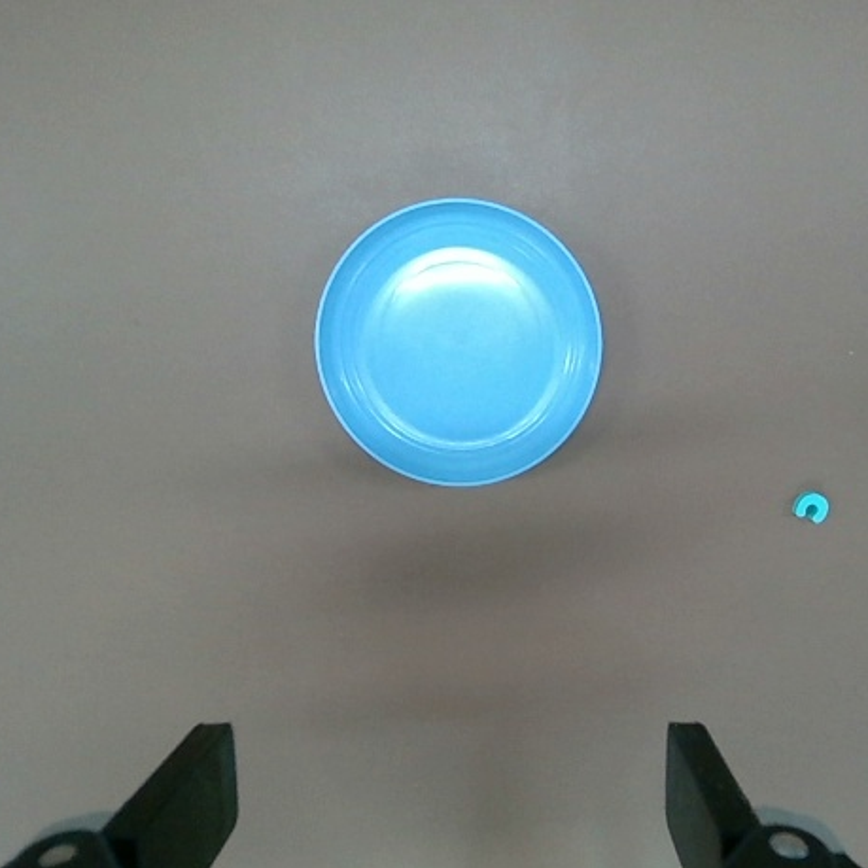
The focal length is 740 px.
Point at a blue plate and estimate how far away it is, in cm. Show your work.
Pixel: (456, 341)
Edge pixels: (314, 342), (602, 342)
Apparent size = 602 - 314 = 288 px
Physical size: about 19.8 cm
Depth = focal length * physical size / apparent size = 740 * 19.8 / 288 = 50.9 cm
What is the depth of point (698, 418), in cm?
54.5
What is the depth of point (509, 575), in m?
0.569
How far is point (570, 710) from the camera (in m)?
0.599
